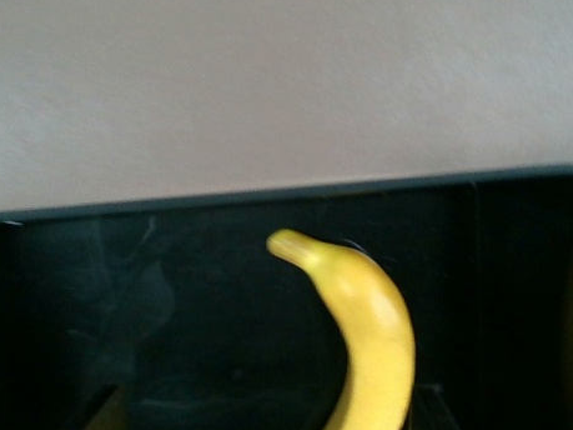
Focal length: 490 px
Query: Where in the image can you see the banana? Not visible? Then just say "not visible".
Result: (x=373, y=359)
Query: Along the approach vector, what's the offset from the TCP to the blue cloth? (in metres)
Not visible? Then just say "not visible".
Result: not visible
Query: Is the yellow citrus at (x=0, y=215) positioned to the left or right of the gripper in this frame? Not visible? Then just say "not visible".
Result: not visible
